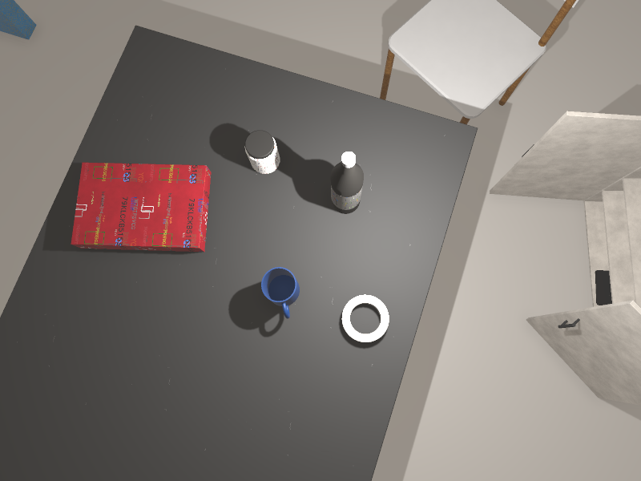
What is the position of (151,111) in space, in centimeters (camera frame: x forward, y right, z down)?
(141.8, -46.6, -35.5)

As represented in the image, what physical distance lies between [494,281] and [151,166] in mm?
1472

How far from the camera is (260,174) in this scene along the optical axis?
54.02 inches

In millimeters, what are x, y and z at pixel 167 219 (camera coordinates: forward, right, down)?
(1296, -387, -54)

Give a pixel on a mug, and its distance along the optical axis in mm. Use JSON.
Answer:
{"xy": [280, 288], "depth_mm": 1303}

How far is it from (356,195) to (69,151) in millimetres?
1680

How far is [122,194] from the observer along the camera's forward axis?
1314 millimetres

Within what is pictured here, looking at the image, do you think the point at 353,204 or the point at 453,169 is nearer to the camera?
the point at 353,204

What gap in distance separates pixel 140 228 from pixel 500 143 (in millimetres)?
1638

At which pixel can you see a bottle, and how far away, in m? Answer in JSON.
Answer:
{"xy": [346, 184], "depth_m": 1.139}

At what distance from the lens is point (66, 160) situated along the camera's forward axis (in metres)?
2.313

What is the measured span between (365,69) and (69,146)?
1395mm

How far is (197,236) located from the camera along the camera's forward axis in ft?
4.215

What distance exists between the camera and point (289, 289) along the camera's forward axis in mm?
1301

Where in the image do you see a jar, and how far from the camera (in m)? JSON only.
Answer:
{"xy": [262, 151], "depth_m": 1.257}

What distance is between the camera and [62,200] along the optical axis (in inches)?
54.02

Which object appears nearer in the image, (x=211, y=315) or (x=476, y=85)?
(x=211, y=315)

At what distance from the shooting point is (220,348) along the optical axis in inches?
50.38

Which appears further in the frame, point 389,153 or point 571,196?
point 571,196

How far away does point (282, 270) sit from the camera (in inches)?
48.66
